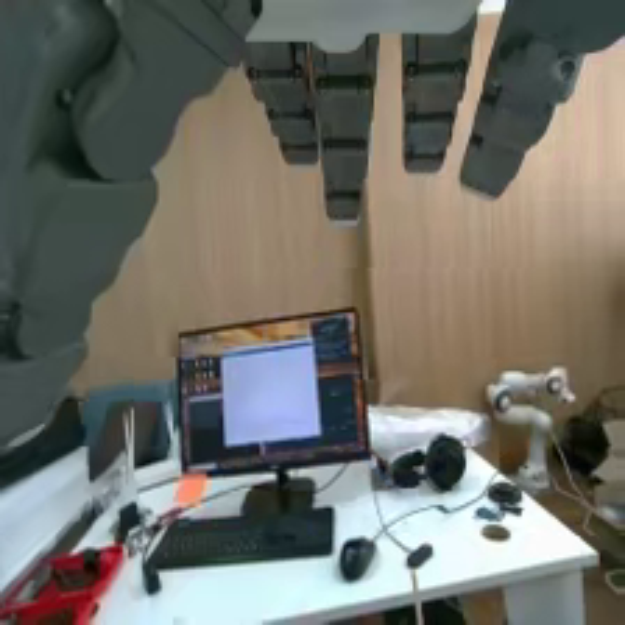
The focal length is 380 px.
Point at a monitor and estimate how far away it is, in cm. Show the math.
Location: (283, 394)
Opposite edges: (180, 400), (364, 386)
Apparent size = sqrt((364 - 180)^2 + (400 - 386)^2) = 185 px
Actual size ≈ 52.3 cm
Distance = focal length * actual size / apparent size = 380 * 52.3 / 185 = 107.4 cm
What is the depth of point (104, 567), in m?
0.860
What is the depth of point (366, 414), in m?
1.052
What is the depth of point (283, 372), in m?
1.079
